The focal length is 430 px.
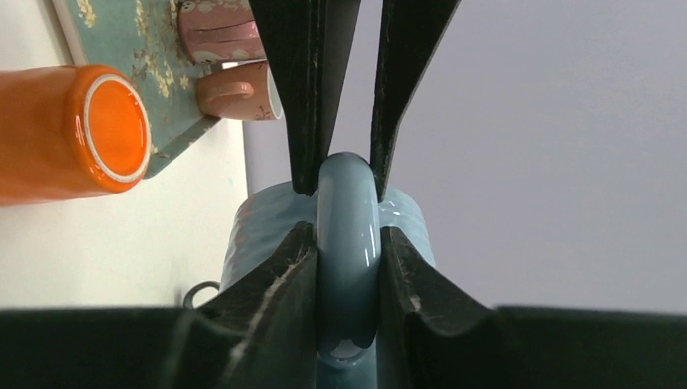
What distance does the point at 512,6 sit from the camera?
66.5 cm

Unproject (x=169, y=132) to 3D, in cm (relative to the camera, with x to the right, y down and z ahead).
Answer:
(-20.0, -7.2, 49.6)

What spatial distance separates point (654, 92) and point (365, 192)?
718mm

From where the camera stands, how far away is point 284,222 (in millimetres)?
160

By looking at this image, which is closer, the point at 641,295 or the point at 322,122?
the point at 322,122

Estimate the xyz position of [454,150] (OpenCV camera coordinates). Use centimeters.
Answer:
(18.8, -7.5, 71.9)

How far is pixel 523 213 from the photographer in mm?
708

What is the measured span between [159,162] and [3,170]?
20.9 centimetres

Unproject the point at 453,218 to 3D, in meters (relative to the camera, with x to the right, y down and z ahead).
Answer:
(0.188, 0.041, 0.731)

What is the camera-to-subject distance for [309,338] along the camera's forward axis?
0.324ft

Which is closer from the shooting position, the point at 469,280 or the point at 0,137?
the point at 0,137

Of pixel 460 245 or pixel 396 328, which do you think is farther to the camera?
pixel 460 245

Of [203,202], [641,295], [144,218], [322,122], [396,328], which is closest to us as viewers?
[396,328]

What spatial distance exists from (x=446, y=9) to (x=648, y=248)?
2.423ft

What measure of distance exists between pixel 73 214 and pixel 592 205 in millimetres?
706

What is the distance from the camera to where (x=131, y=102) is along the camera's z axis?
293 mm

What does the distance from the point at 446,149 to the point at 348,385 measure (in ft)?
2.072

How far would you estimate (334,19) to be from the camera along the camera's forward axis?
137 millimetres

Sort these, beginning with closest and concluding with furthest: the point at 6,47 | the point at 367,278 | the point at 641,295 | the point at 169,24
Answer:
the point at 367,278, the point at 6,47, the point at 169,24, the point at 641,295

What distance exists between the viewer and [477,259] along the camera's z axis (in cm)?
72.9

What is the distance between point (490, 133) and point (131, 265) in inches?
21.90

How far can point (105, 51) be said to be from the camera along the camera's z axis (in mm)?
391

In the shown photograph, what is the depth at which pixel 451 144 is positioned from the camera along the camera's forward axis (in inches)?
28.30
